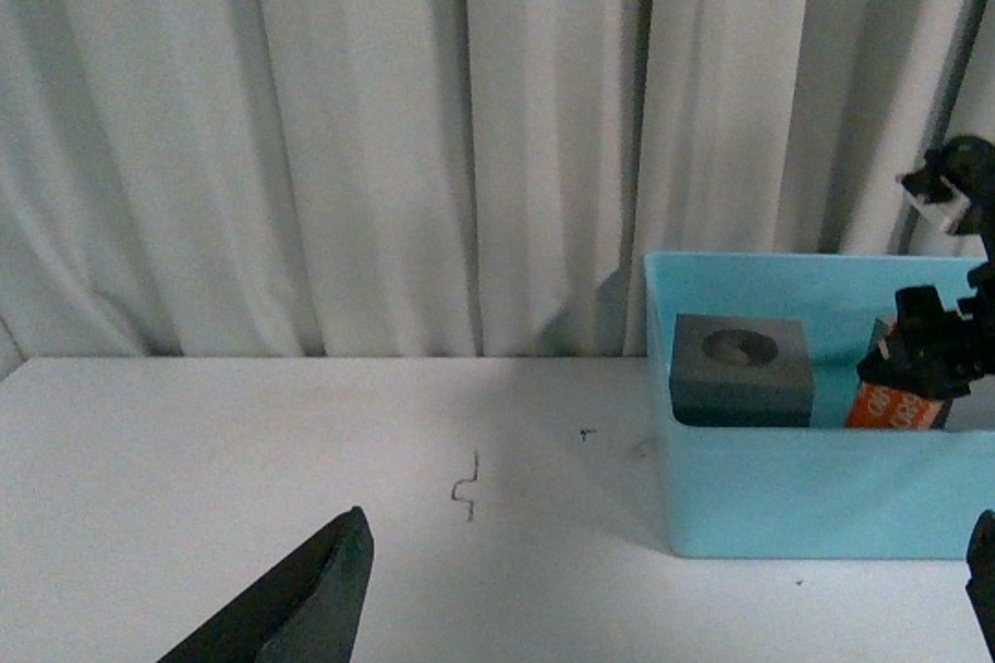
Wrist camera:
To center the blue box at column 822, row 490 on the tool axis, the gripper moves 120 mm right and 192 mm down.
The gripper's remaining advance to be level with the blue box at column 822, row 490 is 236 mm.
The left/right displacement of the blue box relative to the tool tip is 120 mm right.
